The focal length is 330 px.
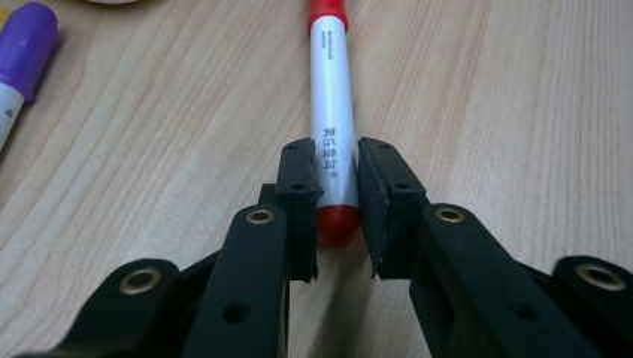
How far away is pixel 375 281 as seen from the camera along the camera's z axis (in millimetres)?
99

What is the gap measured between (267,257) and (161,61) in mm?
120

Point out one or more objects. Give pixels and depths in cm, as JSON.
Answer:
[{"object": "marker", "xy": [332, 112], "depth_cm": 10.5}]

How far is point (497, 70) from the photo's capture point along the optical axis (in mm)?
134

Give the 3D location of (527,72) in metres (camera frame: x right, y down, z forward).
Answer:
(0.087, -0.044, 0.133)

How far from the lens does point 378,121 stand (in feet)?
0.409

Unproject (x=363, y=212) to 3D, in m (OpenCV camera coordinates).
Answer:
(0.013, 0.010, 0.093)

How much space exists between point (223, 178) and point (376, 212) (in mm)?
60

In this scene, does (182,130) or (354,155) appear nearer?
(354,155)

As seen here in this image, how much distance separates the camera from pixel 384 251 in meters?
0.079

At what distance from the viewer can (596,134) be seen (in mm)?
119

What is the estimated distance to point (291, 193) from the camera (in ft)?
0.242

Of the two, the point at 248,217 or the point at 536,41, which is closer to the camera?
the point at 248,217

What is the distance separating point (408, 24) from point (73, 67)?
151 millimetres

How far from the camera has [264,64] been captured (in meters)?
0.139

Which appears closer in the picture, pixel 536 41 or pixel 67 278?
pixel 67 278

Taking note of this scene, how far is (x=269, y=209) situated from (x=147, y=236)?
0.058 m

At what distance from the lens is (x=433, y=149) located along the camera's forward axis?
0.118 meters
